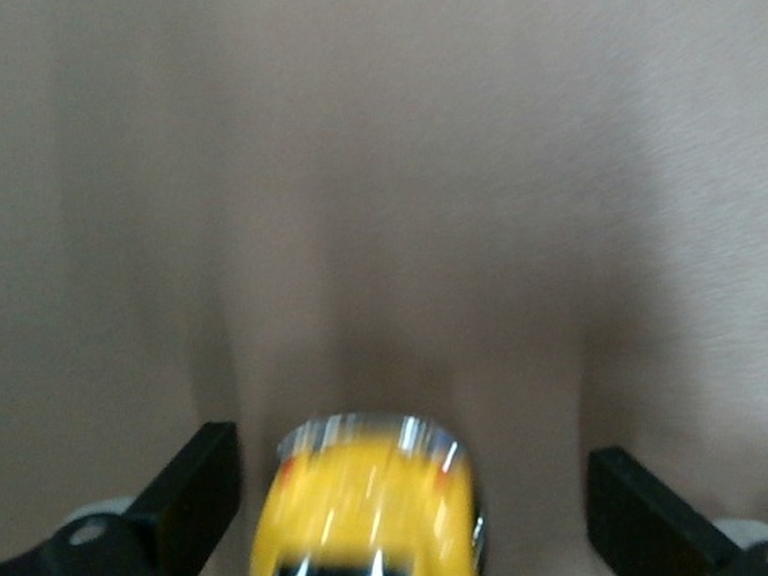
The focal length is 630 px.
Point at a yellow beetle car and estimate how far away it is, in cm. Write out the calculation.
Position in the image: (371, 492)
Edge pixels: (268, 495), (475, 495)
Size in the image = 475 − 268 = 207 px
Physical size ≈ 4.1 cm
Depth = focal length × physical size ÷ size in the image = 630 × 4.1 ÷ 207 = 12.5 cm
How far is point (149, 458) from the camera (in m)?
0.15
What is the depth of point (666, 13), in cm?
13.6
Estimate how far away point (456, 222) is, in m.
0.14
